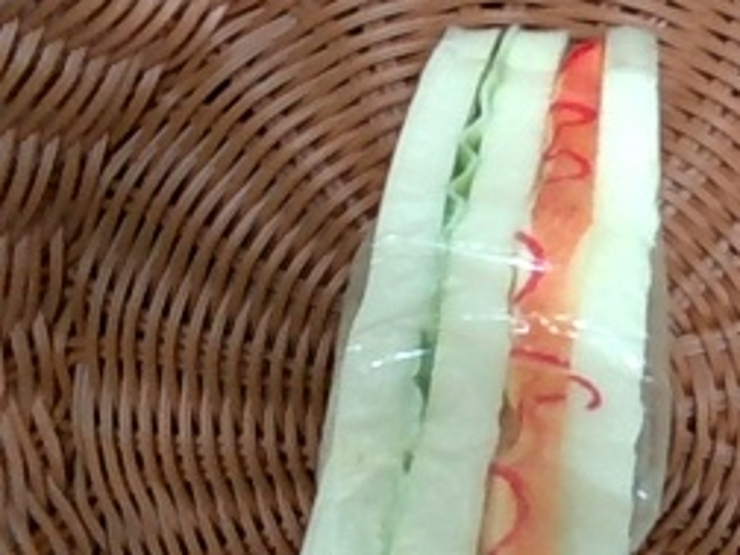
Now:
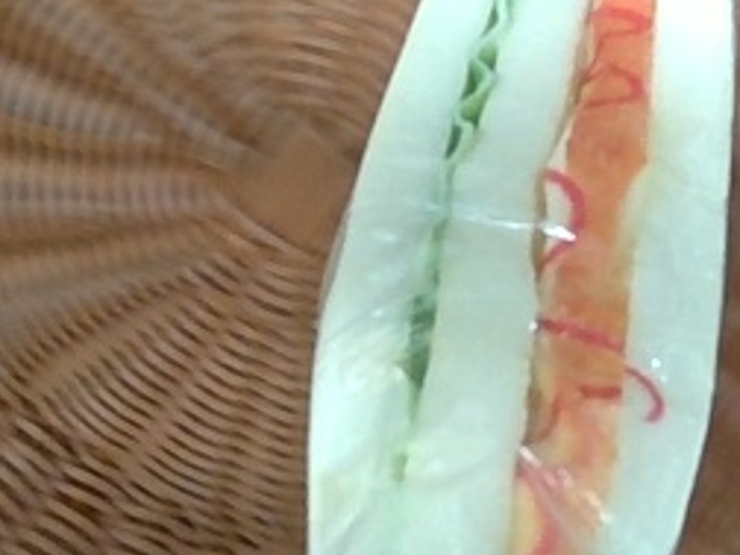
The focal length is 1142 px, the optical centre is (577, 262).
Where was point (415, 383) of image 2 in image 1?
moved
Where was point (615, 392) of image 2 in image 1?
moved
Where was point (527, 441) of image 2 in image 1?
moved
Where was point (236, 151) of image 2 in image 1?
hidden
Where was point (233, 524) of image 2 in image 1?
out of view
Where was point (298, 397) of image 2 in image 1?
out of view
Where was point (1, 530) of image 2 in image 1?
out of view
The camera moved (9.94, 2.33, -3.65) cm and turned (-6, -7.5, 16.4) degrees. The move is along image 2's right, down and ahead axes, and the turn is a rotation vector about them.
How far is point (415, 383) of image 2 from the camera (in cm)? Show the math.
In image 1: it moved, so can't triangulate
Depth ≈ 13.3 cm
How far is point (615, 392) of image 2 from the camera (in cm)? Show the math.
In image 1: it moved, so can't triangulate
Depth ≈ 13.5 cm
